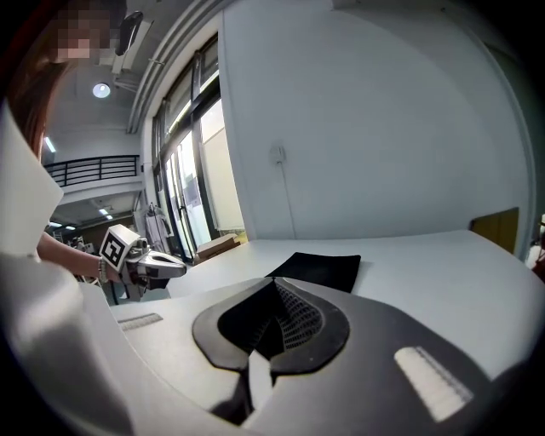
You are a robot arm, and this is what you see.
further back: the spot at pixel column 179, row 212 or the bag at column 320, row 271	The spot at pixel column 179, row 212
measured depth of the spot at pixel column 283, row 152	0.70 m
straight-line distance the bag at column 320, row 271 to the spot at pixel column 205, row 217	1.80 m
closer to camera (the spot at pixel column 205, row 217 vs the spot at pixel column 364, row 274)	The spot at pixel column 364, row 274
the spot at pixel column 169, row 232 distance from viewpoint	2.74 m
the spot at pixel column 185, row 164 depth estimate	1.95 m
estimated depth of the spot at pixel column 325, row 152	0.59 m
